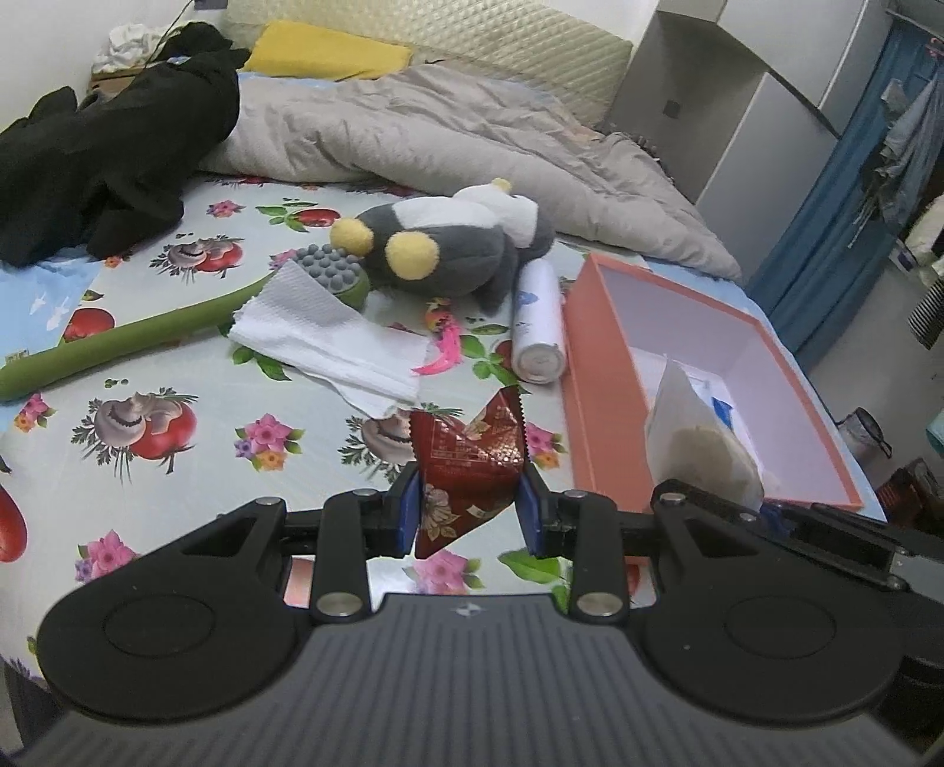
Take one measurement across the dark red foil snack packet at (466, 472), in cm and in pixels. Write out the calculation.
Actual span ≈ 3.2 cm
Endpoints: (420, 474), (522, 470)
Span in the image = √((522 - 420)² + (474 - 470)²) = 102 px
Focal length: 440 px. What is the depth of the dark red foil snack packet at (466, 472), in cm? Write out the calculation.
Depth = focal length × actual span / span in the image = 440 × 3.2 / 102 = 13.8 cm
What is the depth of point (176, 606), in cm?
4.9
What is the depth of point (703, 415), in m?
0.164
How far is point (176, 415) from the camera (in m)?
0.324
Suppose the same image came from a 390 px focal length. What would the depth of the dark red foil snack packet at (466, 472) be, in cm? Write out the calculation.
Depth = focal length × actual span / span in the image = 390 × 3.2 / 102 = 12.2 cm
